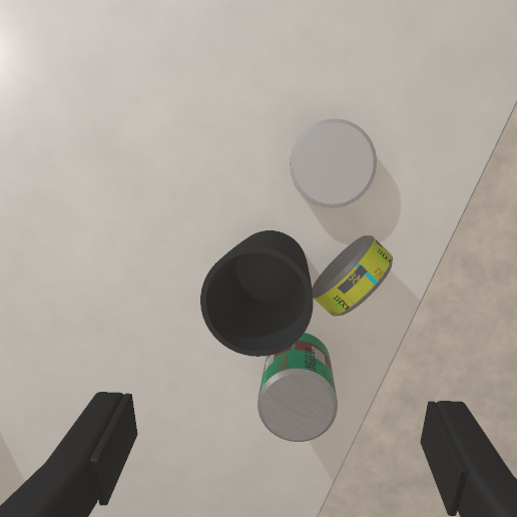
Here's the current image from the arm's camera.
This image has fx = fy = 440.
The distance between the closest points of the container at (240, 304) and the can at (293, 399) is 3.4 cm.
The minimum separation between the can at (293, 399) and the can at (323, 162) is 14.2 cm.
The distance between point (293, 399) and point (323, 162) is 22.6 cm.
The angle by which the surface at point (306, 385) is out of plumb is 90 deg.
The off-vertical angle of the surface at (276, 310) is 1 deg.
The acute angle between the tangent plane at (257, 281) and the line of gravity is 90 deg.
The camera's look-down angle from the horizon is 79 deg.
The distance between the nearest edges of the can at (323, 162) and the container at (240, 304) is 4.2 cm.
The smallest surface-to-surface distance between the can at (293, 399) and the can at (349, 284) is 4.1 cm.
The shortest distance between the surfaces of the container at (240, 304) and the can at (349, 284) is 0.5 cm.
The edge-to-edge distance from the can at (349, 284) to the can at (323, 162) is 3.5 cm.
